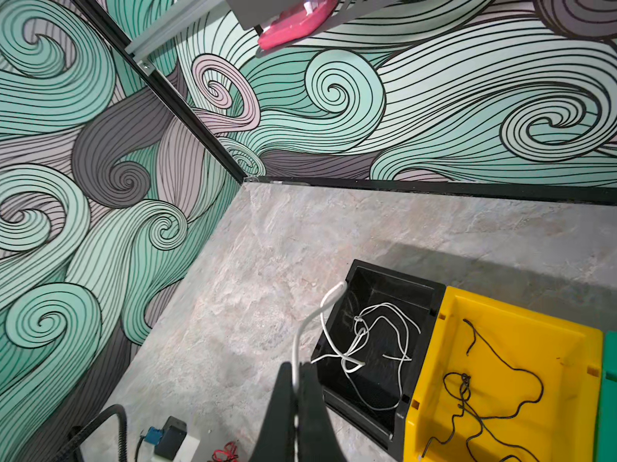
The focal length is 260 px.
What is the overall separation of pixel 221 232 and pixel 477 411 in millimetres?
627

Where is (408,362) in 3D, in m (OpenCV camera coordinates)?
(0.131, 0.162, 0.353)

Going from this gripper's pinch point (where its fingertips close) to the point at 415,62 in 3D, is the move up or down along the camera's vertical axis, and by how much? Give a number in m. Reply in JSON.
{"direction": "up", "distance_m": 0.265}

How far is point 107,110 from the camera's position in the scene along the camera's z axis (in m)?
0.559

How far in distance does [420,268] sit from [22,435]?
86.4 centimetres

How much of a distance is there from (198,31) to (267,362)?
0.575 meters

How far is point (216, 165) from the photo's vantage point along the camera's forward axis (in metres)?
0.787

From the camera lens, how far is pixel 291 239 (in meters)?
0.578

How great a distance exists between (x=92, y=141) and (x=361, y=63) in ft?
1.904

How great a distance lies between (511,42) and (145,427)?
805 mm

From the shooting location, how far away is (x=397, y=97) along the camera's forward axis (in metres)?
0.412

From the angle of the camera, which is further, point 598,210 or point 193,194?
point 193,194

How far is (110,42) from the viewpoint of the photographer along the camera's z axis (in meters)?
0.540

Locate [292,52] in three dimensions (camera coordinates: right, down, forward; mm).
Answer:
(-26, -276, 424)

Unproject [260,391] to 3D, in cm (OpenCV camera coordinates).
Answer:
(-7.9, 24.8, 42.9)

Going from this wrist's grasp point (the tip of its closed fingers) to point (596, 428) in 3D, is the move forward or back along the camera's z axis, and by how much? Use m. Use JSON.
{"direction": "forward", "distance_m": 0.116}

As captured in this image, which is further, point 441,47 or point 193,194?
point 193,194

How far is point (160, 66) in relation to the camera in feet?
1.937

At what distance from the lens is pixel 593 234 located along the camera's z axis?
33.9 centimetres

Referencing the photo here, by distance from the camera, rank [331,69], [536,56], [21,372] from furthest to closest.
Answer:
[21,372]
[331,69]
[536,56]

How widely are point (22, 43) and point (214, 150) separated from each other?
0.410 meters

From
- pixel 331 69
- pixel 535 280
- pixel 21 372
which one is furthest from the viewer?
pixel 21 372

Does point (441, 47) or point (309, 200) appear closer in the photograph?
point (441, 47)

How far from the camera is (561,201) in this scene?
0.379m

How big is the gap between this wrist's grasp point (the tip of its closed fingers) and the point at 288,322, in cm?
39.4

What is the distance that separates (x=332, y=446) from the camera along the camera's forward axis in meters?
0.061

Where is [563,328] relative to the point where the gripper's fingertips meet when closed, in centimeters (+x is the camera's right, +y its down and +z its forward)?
(23.4, 3.3, 15.1)
